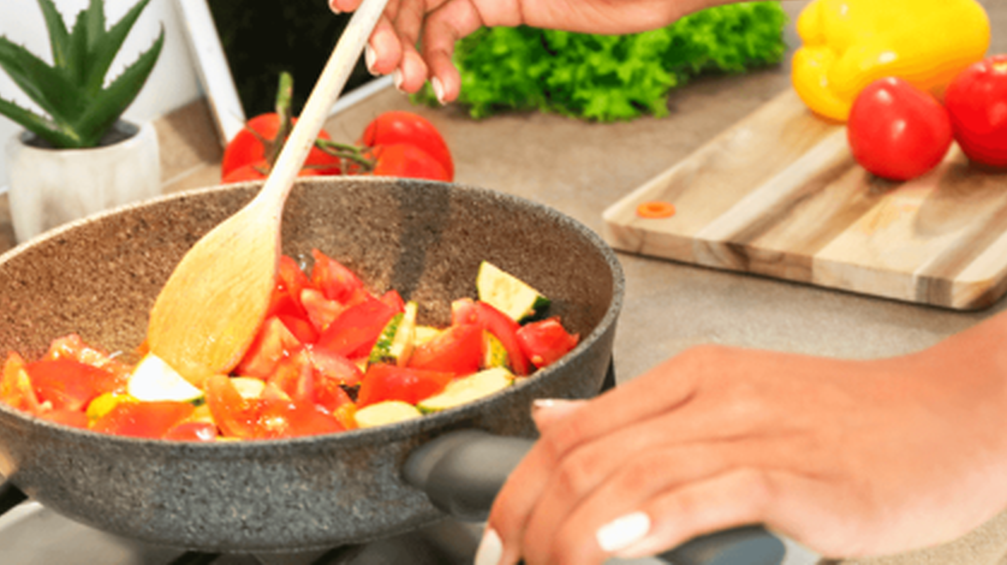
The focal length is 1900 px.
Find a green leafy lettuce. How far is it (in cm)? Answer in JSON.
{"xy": [611, 58], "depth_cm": 118.3}
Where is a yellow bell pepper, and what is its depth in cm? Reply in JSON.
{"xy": [888, 42], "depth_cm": 115.5}
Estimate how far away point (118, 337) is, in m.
0.855
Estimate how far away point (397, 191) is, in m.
0.869
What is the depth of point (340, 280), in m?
0.868
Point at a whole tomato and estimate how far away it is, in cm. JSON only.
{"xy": [1005, 111], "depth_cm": 104.3}
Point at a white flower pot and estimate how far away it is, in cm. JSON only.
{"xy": [80, 176], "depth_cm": 98.9}
